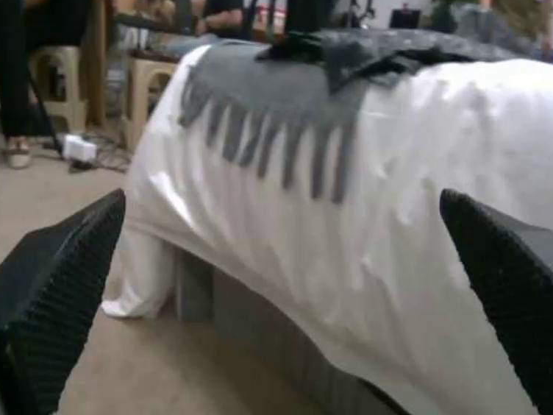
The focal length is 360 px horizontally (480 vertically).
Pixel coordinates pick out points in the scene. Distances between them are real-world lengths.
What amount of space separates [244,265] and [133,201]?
347mm

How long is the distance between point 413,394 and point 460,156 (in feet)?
0.730

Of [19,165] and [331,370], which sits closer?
[331,370]

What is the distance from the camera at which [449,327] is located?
40.1 cm

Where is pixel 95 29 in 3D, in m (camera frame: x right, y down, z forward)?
(-1.218, -0.902, 2.304)

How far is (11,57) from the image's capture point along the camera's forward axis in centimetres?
155.6

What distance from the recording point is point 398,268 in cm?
43.7

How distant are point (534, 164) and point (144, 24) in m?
1.963

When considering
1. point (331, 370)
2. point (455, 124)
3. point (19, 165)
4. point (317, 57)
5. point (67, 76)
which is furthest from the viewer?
point (67, 76)

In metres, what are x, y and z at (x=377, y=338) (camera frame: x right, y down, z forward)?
(0.127, 0.124, 0.464)

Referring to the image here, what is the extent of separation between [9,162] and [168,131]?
136.0 cm

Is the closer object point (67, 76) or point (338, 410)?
point (338, 410)

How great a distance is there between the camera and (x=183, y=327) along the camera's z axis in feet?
3.052

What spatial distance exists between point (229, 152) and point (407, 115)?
0.328 meters

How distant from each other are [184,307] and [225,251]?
1.034ft

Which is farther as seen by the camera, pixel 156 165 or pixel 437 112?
pixel 156 165

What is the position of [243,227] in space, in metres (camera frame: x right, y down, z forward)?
(-0.060, 0.026, 0.638)

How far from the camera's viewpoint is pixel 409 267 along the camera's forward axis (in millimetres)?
426

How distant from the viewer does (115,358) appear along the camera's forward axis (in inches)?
31.40

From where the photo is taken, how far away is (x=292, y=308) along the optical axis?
2.008 feet

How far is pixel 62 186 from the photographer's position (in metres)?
1.555

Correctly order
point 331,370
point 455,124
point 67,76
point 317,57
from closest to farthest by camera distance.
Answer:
point 455,124 < point 317,57 < point 331,370 < point 67,76

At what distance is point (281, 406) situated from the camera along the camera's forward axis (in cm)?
77.2
